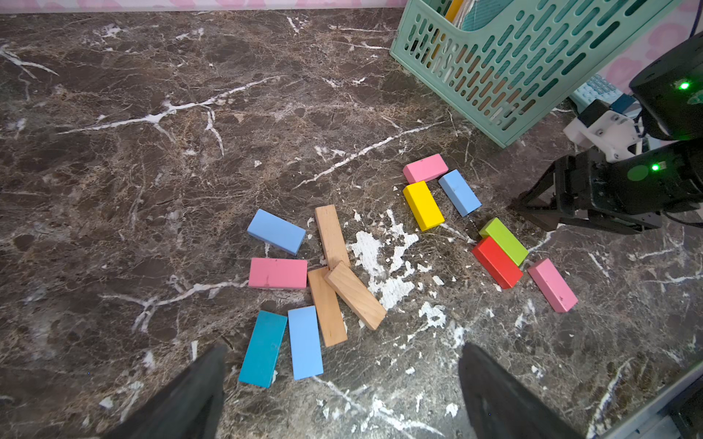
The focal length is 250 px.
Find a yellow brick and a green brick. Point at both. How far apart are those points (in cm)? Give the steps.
Yellow brick: pixel (418, 195), depth ~ 33.1 cm
Green brick: pixel (494, 229), depth ~ 33.4 cm
Offset across the image ~ 11.3 cm
Depth offset = 33.4 - 33.1 = 0.3 cm
Straight-line distance = sqrt(offset across the image**2 + depth offset**2) = sqrt(11.3**2 + 0.3**2) = 11.3 cm
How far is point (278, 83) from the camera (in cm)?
37.7
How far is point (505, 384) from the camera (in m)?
0.072
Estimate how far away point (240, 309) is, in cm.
26.1
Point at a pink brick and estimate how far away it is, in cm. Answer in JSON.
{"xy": [560, 296], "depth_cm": 31.9}
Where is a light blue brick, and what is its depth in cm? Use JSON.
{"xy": [452, 182], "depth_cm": 34.9}
